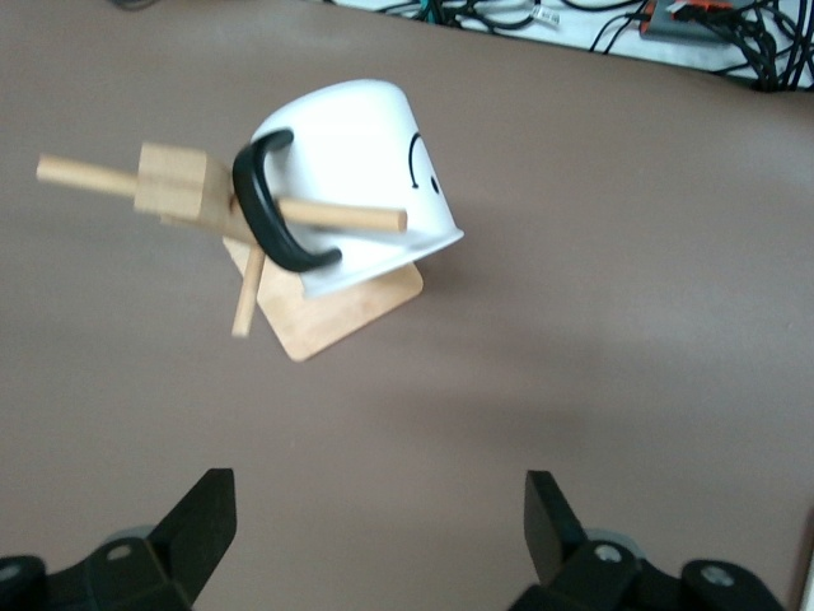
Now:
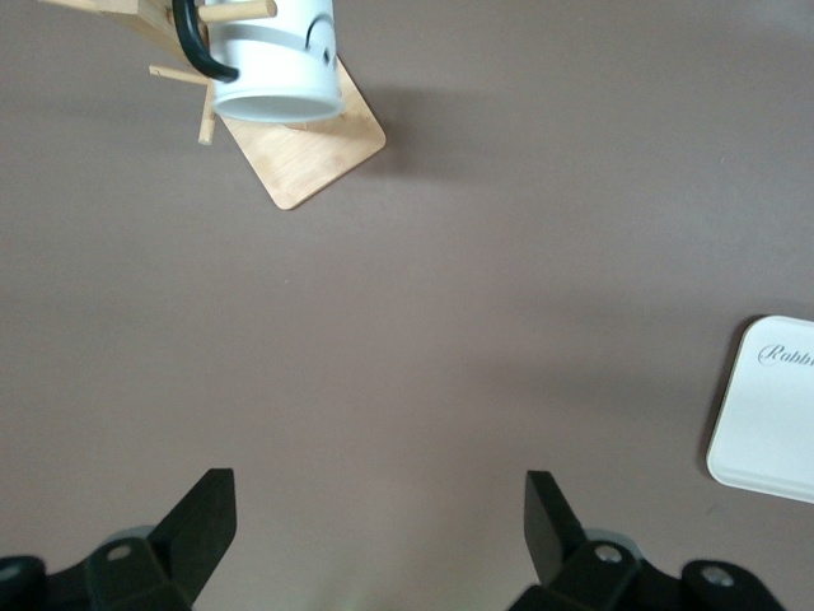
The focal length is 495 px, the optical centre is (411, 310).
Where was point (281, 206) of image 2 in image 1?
[294, 357]
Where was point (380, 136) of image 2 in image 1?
[417, 282]
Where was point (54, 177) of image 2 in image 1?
[5, 307]
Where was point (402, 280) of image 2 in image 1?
[435, 446]
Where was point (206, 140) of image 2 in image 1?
[244, 331]
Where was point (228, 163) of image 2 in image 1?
[231, 301]
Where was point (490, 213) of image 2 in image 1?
[539, 372]
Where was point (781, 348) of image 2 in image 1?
out of view
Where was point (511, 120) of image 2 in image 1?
[565, 270]
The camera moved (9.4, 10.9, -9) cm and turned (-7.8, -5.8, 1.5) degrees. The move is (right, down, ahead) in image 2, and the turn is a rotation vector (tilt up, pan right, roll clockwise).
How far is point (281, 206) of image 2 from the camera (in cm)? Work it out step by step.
Same point in image 1: (294, 357)
Lens distortion: small
With the camera's turn undone = (294, 357) rotated by (7.8, 5.8, -1.5) degrees = (347, 292)
Parallax in y = 292 - 206 = 86 px
Pixels from centre = 292 - 310 = -18 px
Depth = (focal length * move down - pixels from centre * move ahead) / parallax = (495 * 10.9 - (-18) * (-9)) / 86 = (5395.5 - 162) / 86 = 5233.5 / 86 = 60.9 cm
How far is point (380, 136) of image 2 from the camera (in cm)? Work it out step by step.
Same point in image 1: (417, 282)
Lens distortion: small
With the camera's turn undone = (417, 282) rotated by (7.8, 5.8, -1.5) degrees = (466, 212)
Parallax in x = 466 - 380 = 86 px
Pixels from centre = 466 - 411 = 55 px
Depth = (focal length * move right - pixels from centre * move ahead) / parallax = (495 * 9.4 - 55 * (-9)) / 86 = (4653 - (-495)) / 86 = 5148 / 86 = 59.9 cm
